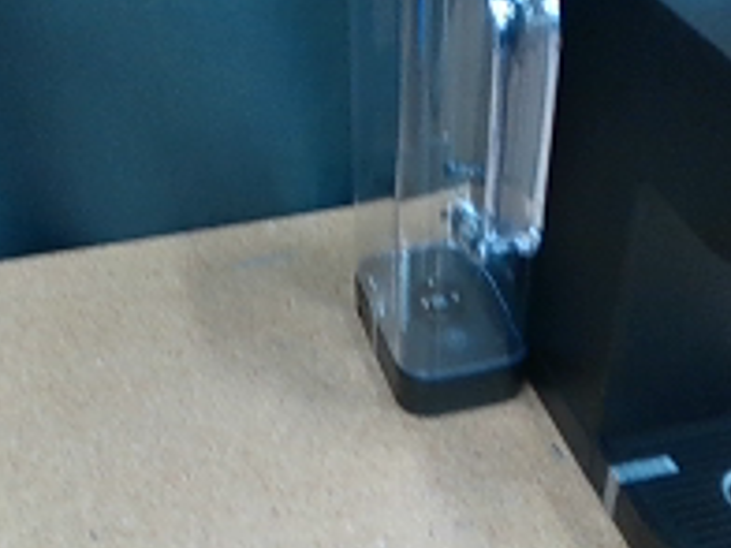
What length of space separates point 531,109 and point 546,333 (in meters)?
0.178

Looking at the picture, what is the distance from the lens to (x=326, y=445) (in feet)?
2.054

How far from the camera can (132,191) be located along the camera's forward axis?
766mm

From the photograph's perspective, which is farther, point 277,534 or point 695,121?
point 277,534

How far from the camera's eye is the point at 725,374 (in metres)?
0.582

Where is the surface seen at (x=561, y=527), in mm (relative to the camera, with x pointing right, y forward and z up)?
(98, 583, -127)

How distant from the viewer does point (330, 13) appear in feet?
2.358

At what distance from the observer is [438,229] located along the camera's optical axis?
56.6 cm

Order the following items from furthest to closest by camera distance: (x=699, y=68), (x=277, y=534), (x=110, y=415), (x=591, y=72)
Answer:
(x=110, y=415) → (x=277, y=534) → (x=591, y=72) → (x=699, y=68)

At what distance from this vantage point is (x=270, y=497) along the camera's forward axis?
59.8cm

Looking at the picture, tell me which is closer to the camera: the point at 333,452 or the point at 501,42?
the point at 501,42

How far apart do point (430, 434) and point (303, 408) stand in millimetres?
74

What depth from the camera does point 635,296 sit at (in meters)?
0.530

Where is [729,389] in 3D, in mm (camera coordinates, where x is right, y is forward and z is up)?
(185, 591, -59)

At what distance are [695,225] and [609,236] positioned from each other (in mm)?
79

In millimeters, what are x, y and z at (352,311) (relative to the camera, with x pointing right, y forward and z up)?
(-8, 715, -23)

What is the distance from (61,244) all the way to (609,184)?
41.5 cm

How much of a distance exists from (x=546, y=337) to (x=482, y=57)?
0.200 m

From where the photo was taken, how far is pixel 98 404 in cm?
65.2

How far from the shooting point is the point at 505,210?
0.512 meters

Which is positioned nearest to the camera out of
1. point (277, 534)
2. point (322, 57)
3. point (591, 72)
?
point (591, 72)

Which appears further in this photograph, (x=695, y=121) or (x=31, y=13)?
(x=31, y=13)
